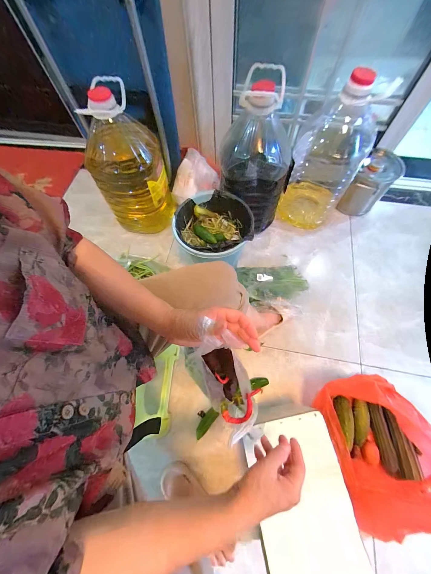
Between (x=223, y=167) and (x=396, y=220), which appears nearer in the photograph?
(x=223, y=167)

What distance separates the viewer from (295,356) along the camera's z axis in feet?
2.536

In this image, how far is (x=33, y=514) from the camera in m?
0.155

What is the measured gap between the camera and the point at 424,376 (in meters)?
0.737

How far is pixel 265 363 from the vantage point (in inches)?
30.22

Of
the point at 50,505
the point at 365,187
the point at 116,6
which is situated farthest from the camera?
the point at 365,187

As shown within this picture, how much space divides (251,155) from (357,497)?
3.114ft

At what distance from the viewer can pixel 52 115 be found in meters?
1.158

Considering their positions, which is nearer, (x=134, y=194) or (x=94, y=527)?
(x=94, y=527)

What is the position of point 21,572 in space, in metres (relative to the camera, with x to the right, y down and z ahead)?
(-0.137, 0.201, 0.152)

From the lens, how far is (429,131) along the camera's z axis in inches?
54.64

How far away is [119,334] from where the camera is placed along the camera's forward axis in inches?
12.83

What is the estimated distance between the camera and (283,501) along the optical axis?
288 mm

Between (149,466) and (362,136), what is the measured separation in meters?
1.253

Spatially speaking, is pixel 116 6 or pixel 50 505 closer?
pixel 50 505

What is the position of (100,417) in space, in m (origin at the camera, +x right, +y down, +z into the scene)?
(-0.129, 0.147, 0.244)

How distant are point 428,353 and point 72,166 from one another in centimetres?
198.2

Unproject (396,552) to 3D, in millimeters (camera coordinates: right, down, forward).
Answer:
(522, 767, 624)

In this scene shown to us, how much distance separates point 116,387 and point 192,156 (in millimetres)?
1007

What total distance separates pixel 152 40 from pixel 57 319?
969 mm

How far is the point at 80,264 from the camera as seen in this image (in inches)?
12.44

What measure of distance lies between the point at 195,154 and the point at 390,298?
1.040 m

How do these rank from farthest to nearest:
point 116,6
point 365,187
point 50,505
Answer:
point 365,187, point 116,6, point 50,505
